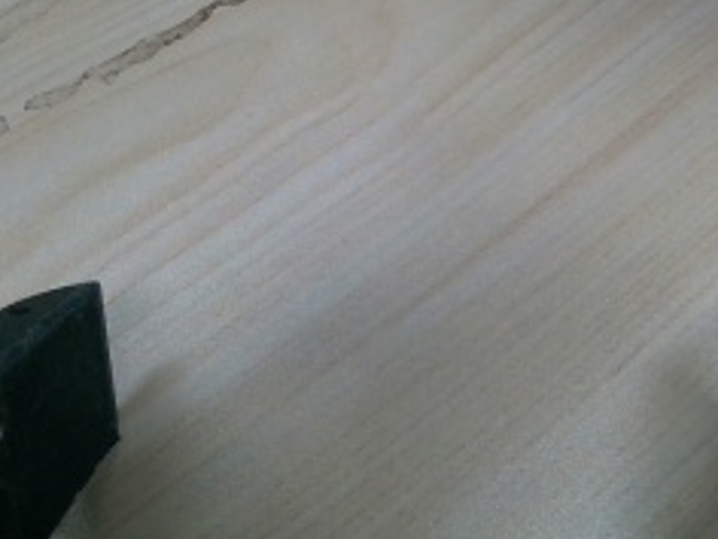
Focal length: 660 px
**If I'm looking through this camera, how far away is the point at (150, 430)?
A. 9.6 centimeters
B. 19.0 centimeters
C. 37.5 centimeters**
A. 9.6 centimeters

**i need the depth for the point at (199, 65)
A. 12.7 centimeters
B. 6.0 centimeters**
A. 12.7 centimeters

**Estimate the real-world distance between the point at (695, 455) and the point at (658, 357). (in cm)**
1.5 centimeters.

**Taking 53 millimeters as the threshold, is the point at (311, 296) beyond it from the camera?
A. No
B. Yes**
B. Yes

